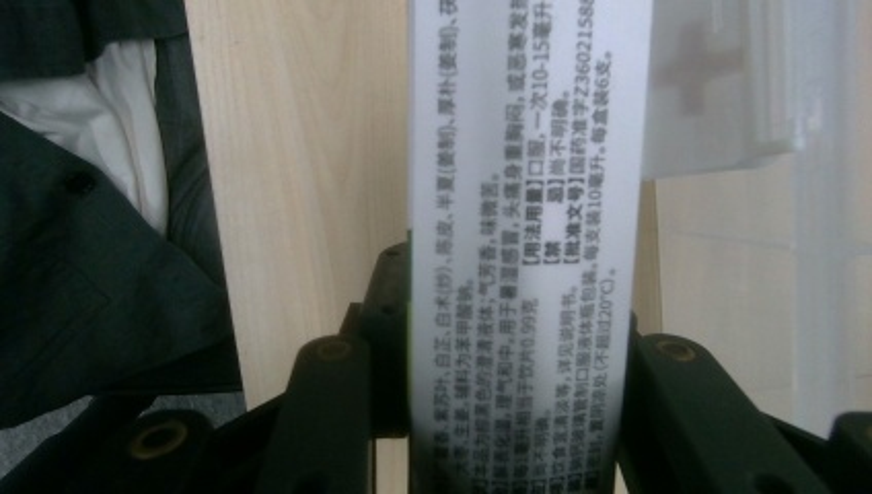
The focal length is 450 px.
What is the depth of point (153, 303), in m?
0.31
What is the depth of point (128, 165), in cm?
28.9
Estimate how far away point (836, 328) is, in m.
0.24
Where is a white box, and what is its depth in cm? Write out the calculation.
Position in the image: (529, 237)
Edges: (410, 246), (635, 247)
Size in the image = √((635 - 410)² + (247 - 246)²) = 225 px
Actual size ≈ 3.2 cm
Depth = focal length · actual size / size in the image = 450 · 3.2 / 225 = 6.4 cm
